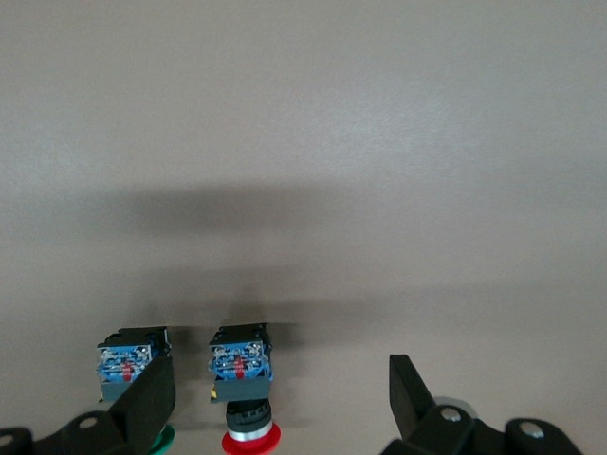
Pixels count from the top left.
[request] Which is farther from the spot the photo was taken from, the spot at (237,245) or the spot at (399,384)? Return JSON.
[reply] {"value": "spot at (237,245)"}
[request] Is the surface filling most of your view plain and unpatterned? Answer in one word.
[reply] Yes
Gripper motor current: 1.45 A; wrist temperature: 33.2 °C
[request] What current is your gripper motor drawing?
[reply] 1.45 A
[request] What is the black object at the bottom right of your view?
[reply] A gripper finger
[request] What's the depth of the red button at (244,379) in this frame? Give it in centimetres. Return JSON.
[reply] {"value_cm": 23}
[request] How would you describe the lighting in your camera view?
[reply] Dim, with soft shadows
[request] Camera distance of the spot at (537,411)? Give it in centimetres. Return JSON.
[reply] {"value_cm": 26}
